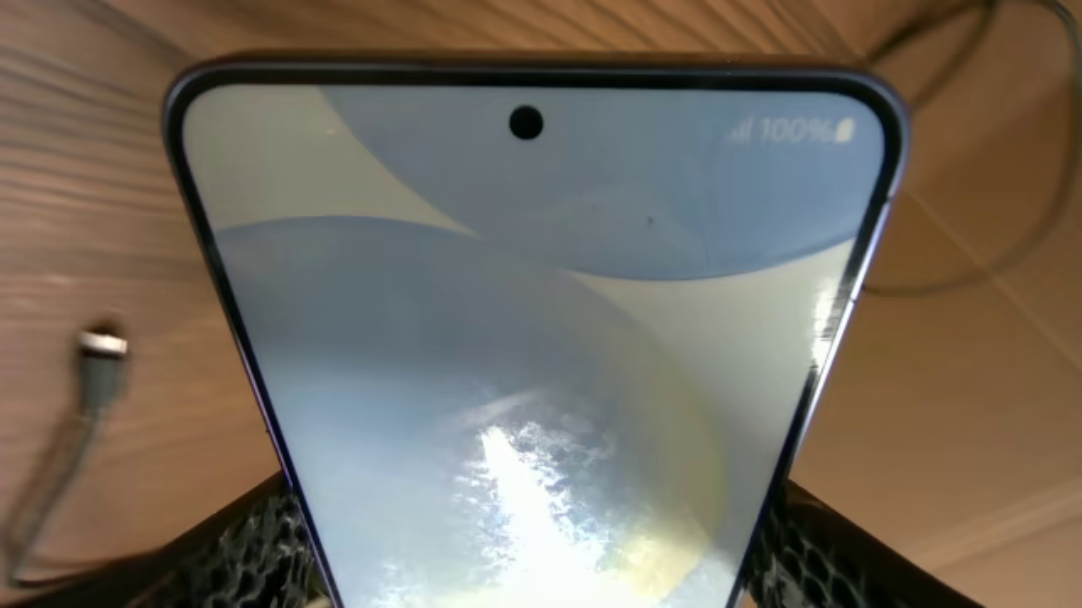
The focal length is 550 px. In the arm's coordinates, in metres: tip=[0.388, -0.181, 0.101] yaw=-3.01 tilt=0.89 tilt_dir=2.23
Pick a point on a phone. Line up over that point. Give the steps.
Phone: at (538, 245)
Where the gripper would land: (536, 499)
Offset right in the picture ≈ 0.014 m
Offset up in the picture ≈ 0.046 m
Picture right, in the arm's axes = (cos(yaw), sin(yaw)) = (cos(-3.01), sin(-3.01)) = (-0.991, -0.131)
Picture up, in the arm's axes = (-sin(yaw), cos(yaw)) = (0.131, -0.991)
Move = offset right · picture right + offset up · picture up = 0.014 · (-0.991, -0.131) + 0.046 · (0.131, -0.991) = (-0.008, -0.047) m
Goal = tip + move = (0.388, -0.181) + (-0.008, -0.047) = (0.380, -0.228) m
Distance to move = √((-0.008)² + (-0.047)²) = 0.048 m
Lined up before the move (within 0.02 m)? 0.048 ≥ 0.02, so no
